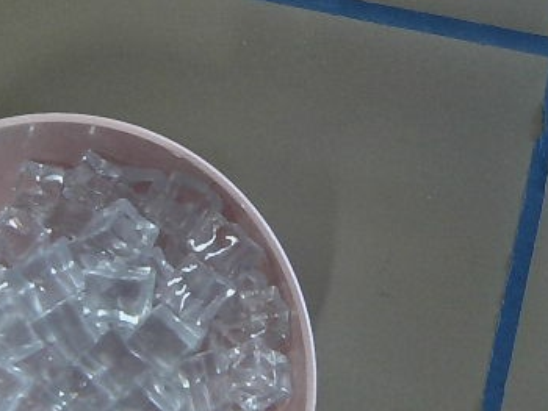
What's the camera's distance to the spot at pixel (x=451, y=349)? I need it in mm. Maybe 363 mm.
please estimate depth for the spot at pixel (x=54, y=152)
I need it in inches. Maybe 12.7 in.
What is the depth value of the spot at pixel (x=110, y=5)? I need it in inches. About 14.7 in from the camera.
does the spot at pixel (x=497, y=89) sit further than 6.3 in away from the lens yes
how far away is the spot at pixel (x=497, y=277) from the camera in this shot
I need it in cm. 35.9 cm, roughly.
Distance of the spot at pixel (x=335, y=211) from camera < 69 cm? yes
